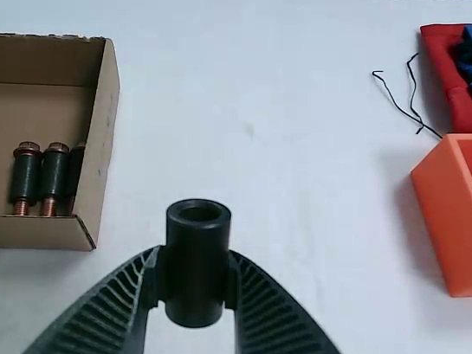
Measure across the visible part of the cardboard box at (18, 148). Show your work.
Actual span ≈ 16.0 cm
Edge pixels: (15, 247), (22, 35)
Span in pixels = √((22 − 15)² + (247 − 35)²) = 212 px
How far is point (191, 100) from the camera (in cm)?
34.7
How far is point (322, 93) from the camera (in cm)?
36.7
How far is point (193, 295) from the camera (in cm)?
12.9
